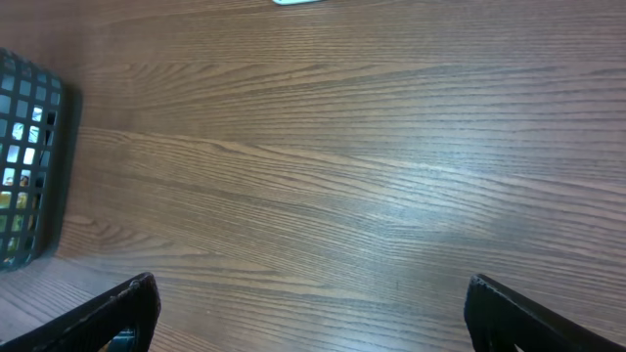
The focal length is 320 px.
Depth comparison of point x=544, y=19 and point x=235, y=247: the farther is point x=235, y=247.
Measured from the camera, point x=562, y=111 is 326 mm away.
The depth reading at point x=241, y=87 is 474 mm.
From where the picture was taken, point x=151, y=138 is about 527 mm away.
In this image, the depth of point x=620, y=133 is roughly 307 mm.
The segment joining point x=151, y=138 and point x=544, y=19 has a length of 564 mm.
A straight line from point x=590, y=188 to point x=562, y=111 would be 81 mm long.
